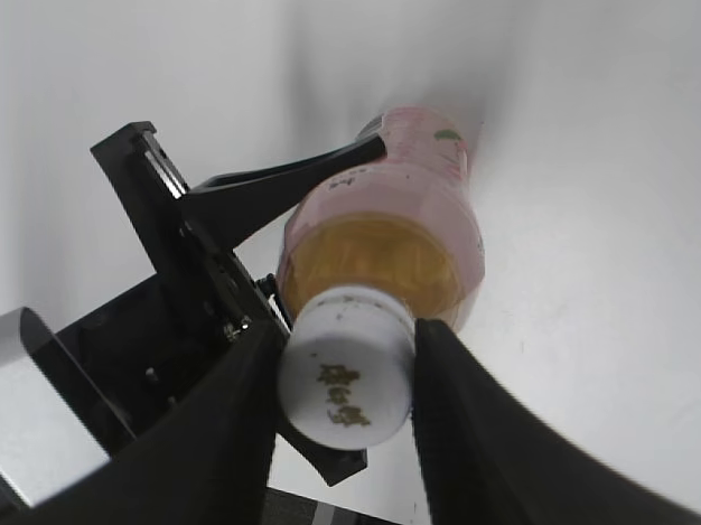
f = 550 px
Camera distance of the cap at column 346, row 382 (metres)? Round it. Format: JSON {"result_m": 0.11}
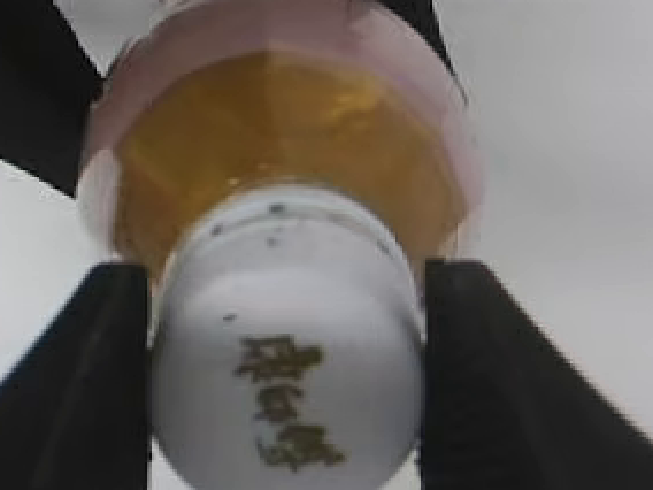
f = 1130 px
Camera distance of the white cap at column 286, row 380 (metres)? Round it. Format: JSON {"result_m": 0.11}
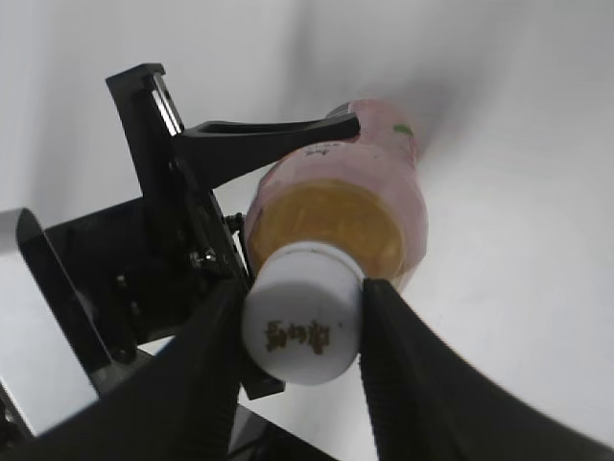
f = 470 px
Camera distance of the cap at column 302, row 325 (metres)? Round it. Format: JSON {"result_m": 0.11}
